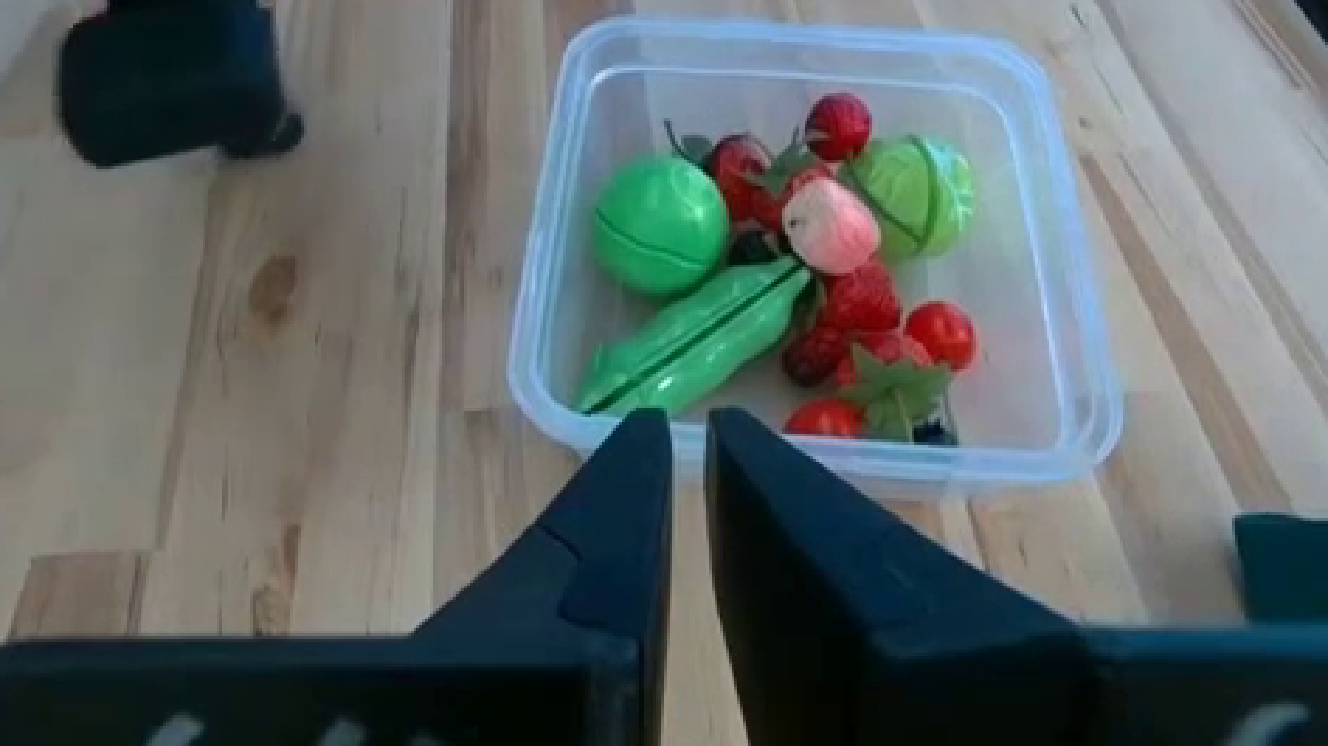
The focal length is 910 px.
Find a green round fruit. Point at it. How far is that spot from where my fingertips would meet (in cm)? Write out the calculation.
Where the fingertips would meet: pixel (682, 448), depth: about 10.9 cm
Green round fruit: pixel (662, 215), depth: about 35.8 cm
Ahead = object depth - fingertip depth = 35.8 - 10.9 = 24.9 cm
Right of the fingertips: about 1.6 cm
Down from the fingertips: about -4.9 cm
Straight-line distance = sqrt(ahead^2 + right^2 + down^2) = sqrt(24.9^2 + 1.6^2 + (-4.9)^2) = 25.4 cm
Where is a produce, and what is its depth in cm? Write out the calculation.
Pixel: (831, 229)
Opposite edges: (795, 194), (865, 264)
Size in pixels = sqrt((865 - 795)^2 + (264 - 194)^2) = 99 px
Actual size: about 3.7 cm
Depth = focal length * actual size / size in pixels = 910 * 3.7 / 99 = 34.0 cm
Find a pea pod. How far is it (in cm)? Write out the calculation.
Pixel: (713, 330)
Opposite edges: (670, 304), (721, 382)
Size in pixels = sqrt((721 - 670)^2 + (382 - 304)^2) = 93 px
Actual size: about 3.5 cm
Depth = focal length * actual size / size in pixels = 910 * 3.5 / 93 = 34.2 cm
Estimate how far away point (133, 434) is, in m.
0.353
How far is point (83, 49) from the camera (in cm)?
26.6
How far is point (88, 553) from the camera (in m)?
0.326
